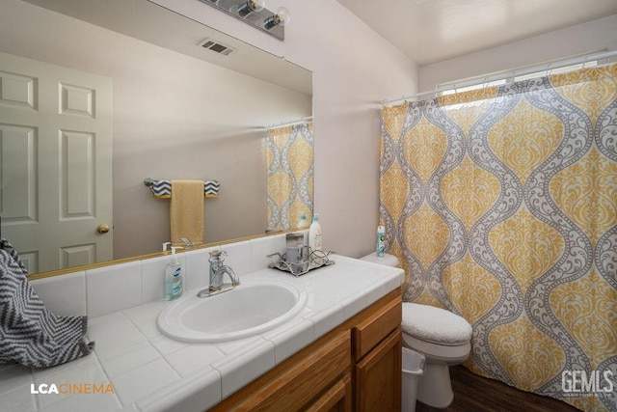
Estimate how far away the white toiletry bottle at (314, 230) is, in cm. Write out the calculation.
Opposite edges: (314, 214), (314, 251)
Physical span ≈ 19.6 cm
Span in pixels = 251 - 214 = 37 px
Focal length ≈ 280 px
Distance = focal length · physical span / span in pixels = 280 · 19.6 / 37 = 148.3 cm
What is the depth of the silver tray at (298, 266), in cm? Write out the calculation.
Opposite edges: (268, 266), (331, 253)
Physical span ≈ 30.5 cm
Span in pixels = √((331 - 268)² + (266 - 253)²) = 64 px
Distance = focal length · physical span / span in pixels = 280 · 30.5 / 64 = 133.4 cm
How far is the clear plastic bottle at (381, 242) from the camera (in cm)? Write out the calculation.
Opposite edges: (381, 225), (380, 256)
Physical span ≈ 22.1 cm
Span in pixels = √((381 - 380)² + (256 - 225)²) = 31 px
Distance = focal length · physical span / span in pixels = 280 · 22.1 / 31 = 199.6 cm
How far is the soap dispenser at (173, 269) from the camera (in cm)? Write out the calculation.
Opposite edges: (172, 244), (172, 299)
Physical span ≈ 19.0 cm
Span in pixels = 299 - 244 = 55 px
Distance = focal length · physical span / span in pixels = 280 · 19.0 / 55 = 96.7 cm
